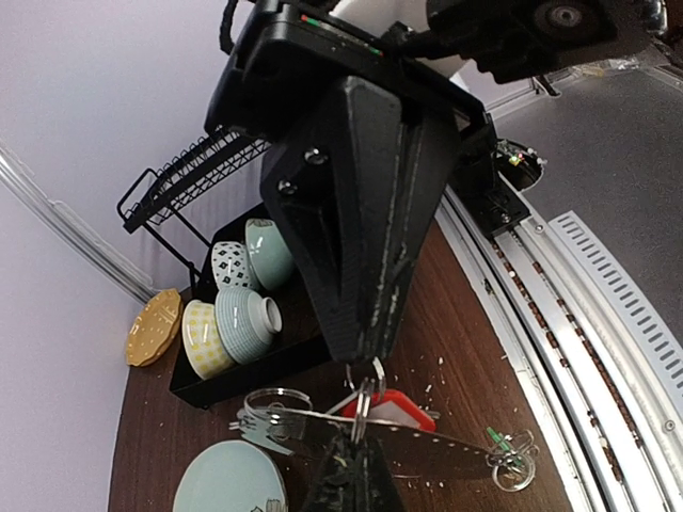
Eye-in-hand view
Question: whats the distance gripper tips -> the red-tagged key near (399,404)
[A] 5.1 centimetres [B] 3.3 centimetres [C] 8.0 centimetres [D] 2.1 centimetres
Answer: [D] 2.1 centimetres

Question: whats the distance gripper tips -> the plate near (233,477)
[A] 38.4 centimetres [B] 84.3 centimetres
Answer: [A] 38.4 centimetres

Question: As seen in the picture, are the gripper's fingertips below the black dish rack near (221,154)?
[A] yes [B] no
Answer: [A] yes

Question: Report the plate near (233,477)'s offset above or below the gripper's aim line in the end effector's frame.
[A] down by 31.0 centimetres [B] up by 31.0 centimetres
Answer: [A] down by 31.0 centimetres

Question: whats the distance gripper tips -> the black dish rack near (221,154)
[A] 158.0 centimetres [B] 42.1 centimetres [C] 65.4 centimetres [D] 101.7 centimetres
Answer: [B] 42.1 centimetres

